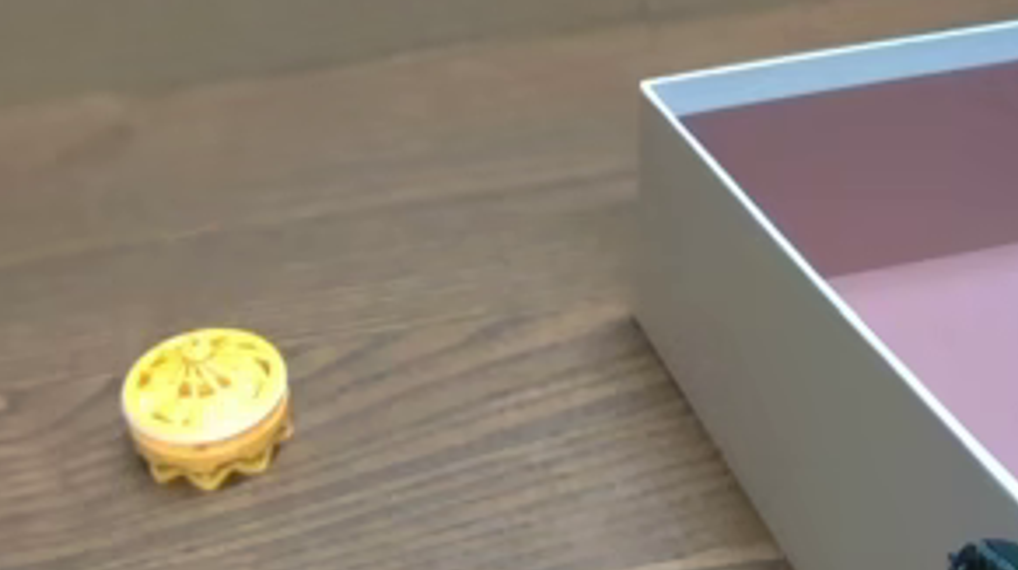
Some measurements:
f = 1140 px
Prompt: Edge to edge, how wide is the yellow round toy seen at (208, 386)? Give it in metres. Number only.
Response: 0.047

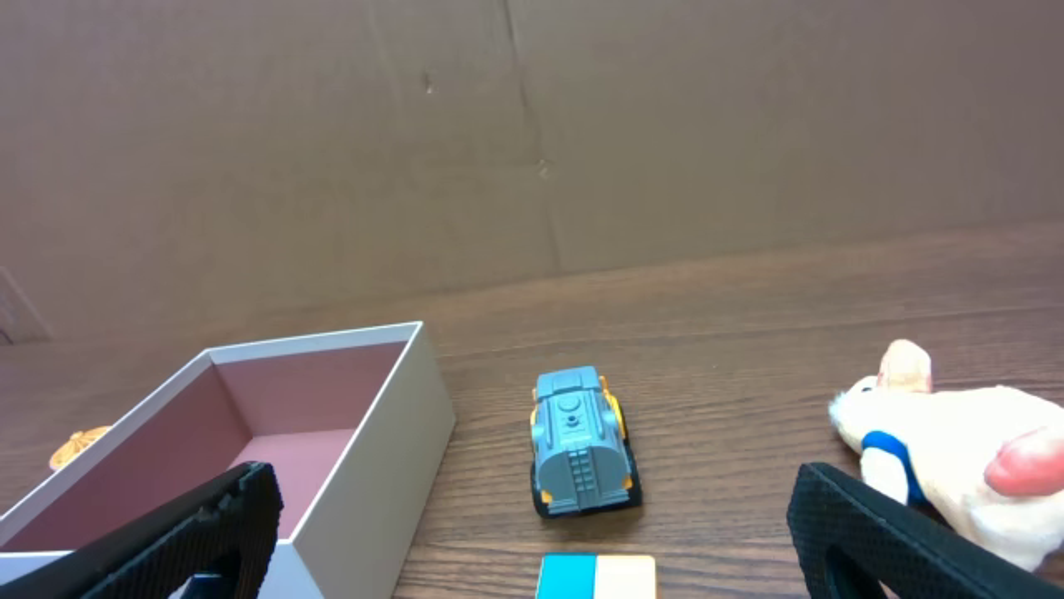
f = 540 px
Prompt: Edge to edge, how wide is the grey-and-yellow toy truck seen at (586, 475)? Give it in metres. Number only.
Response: 0.053

